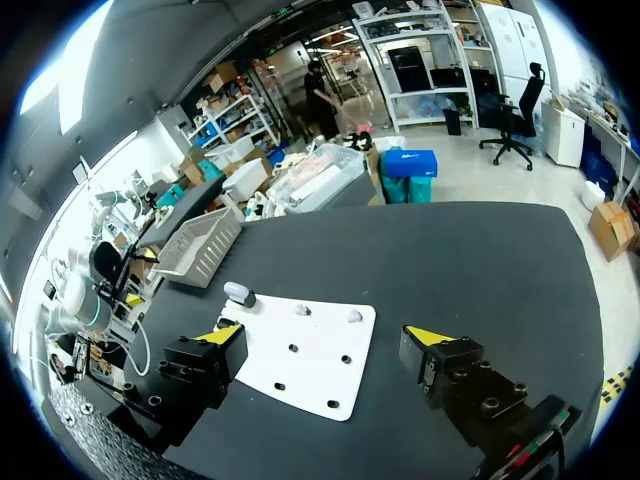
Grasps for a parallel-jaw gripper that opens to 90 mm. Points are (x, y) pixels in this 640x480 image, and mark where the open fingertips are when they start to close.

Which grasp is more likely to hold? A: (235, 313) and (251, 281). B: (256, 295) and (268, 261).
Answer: A

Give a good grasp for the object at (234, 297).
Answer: [[237, 308], [246, 285]]

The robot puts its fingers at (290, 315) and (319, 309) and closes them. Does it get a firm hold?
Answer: Yes

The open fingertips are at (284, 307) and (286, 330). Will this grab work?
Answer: No

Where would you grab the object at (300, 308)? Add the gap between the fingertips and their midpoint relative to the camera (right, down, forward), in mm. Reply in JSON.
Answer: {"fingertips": [[294, 316], [314, 308]], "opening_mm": 33, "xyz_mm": [-30, 92, 307]}

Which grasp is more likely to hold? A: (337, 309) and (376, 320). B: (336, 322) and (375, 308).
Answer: A

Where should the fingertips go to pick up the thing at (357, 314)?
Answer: [[337, 311], [374, 321]]

